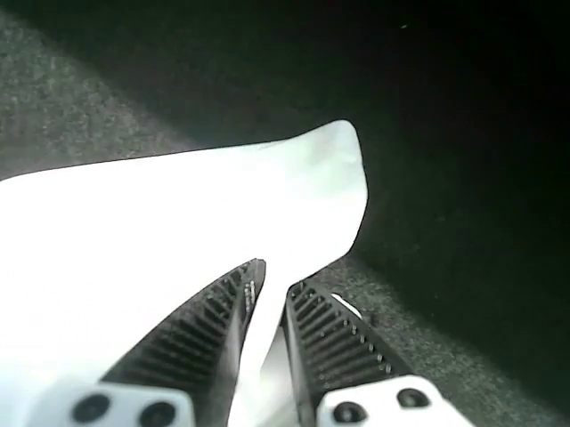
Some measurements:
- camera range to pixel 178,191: 0.121 m.
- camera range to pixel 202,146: 0.128 m.
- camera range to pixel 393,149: 0.136 m.
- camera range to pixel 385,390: 0.079 m.
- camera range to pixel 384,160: 0.135 m.
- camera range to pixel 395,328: 0.135 m.
